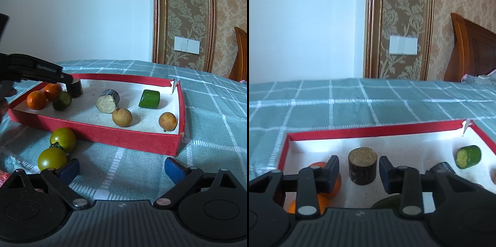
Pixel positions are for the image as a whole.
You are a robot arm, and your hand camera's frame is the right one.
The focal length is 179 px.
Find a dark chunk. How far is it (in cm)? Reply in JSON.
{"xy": [363, 168], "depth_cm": 19.1}
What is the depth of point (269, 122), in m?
0.324
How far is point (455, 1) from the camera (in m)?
0.874
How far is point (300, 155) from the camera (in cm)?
24.4
